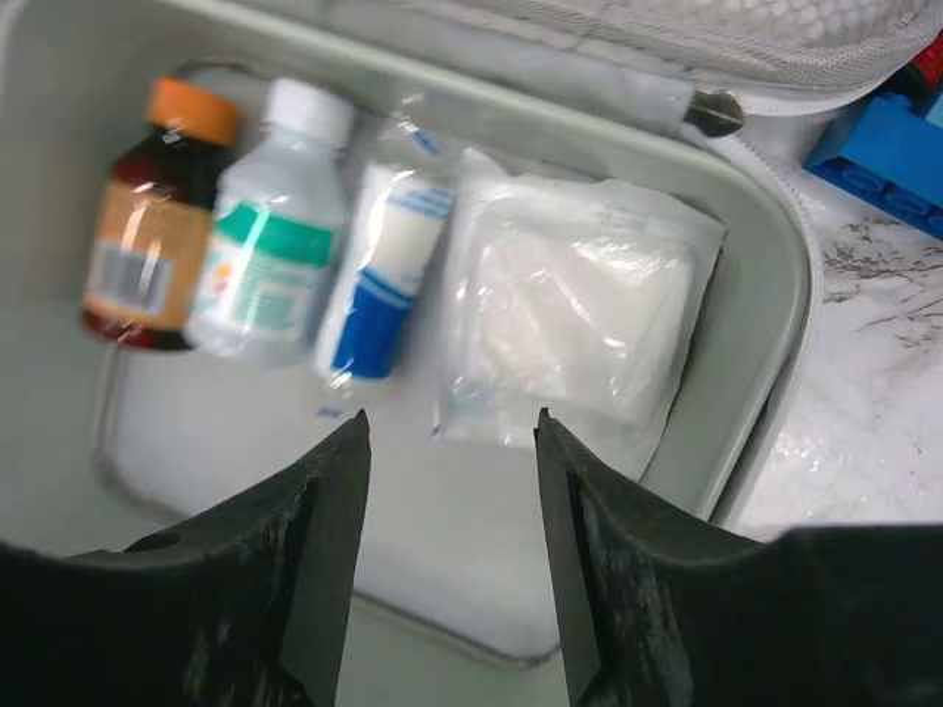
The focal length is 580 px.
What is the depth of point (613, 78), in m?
0.137
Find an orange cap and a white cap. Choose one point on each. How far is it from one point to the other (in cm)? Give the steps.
Orange cap: pixel (181, 106), depth ≈ 20.1 cm
White cap: pixel (305, 109), depth ≈ 19.7 cm
Offset across the image ≈ 4.5 cm
Depth offset = 20.1 − 19.7 = 0.4 cm
Straight-line distance = √(offset across the image² + depth offset²) = √(4.5² + 0.4²) = 4.5 cm
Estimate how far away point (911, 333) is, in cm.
21.1
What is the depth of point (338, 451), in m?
0.120
